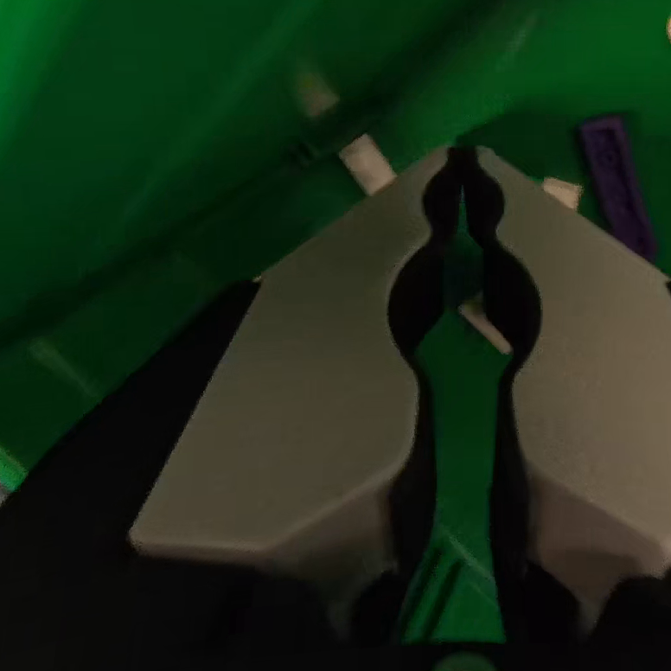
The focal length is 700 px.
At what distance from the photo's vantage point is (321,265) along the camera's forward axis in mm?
101

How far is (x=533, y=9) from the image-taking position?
0.388 feet

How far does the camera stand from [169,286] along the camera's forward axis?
0.457 ft

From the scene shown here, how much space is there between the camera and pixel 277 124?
104 mm

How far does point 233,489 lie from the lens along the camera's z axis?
7.5 cm

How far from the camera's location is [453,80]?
137 mm

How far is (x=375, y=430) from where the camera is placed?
0.078 metres

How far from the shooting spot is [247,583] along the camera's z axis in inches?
2.71
